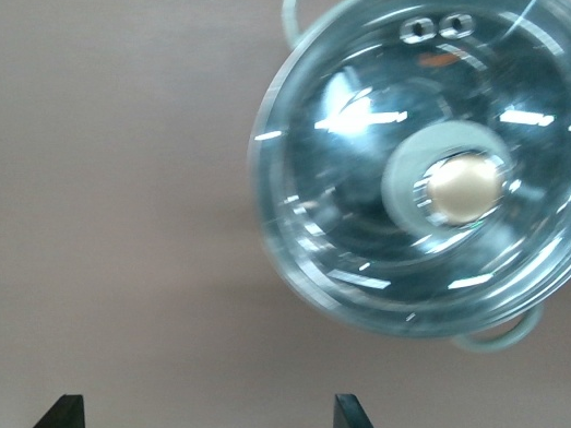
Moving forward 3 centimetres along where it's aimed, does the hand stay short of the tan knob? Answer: yes
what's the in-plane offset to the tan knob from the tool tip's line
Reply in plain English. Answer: Go 12.9 centimetres right and 8.5 centimetres up.
